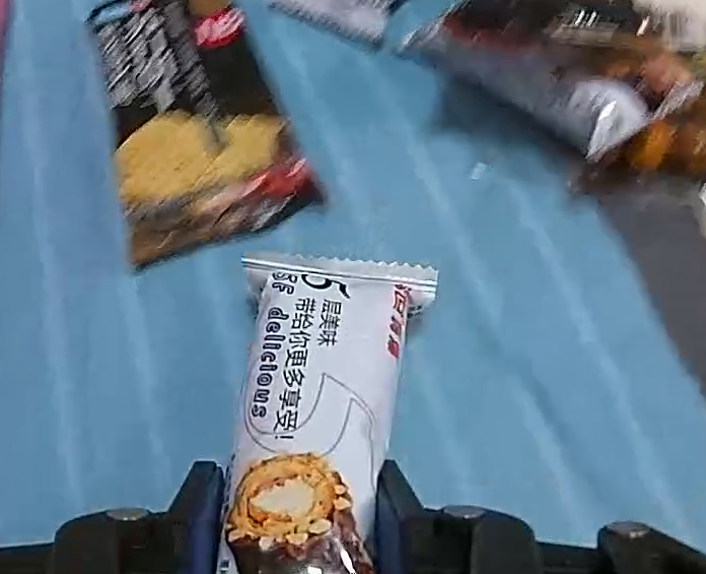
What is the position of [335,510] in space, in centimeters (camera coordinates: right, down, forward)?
(-0.3, 3.9, 12.8)

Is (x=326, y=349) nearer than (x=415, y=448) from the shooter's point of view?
Yes

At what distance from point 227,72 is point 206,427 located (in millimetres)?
117

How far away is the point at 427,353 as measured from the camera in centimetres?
19.8

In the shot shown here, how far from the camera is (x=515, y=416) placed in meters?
0.188

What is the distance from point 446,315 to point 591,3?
10.0cm

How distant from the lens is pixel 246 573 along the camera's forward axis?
0.398 ft

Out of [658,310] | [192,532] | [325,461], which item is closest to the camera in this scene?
[192,532]

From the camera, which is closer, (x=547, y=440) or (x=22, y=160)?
(x=547, y=440)

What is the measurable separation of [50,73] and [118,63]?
0.036 metres

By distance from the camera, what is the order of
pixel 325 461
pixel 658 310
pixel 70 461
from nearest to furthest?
1. pixel 325 461
2. pixel 70 461
3. pixel 658 310

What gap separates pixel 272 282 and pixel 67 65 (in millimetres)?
155

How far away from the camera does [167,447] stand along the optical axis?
0.184 metres

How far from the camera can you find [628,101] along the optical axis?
0.197 m

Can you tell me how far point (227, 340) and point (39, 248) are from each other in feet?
0.229

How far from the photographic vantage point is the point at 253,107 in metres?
0.229

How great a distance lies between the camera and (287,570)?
0.396ft

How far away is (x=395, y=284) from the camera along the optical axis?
0.167 metres

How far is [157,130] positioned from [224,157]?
2.5cm

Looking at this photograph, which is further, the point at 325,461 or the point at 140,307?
the point at 140,307

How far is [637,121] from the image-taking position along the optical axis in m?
0.198

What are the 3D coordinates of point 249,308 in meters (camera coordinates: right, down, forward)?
(-0.028, 0.006, 0.204)

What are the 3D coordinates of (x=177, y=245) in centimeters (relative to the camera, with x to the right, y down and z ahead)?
(-5.0, -1.2, 21.2)
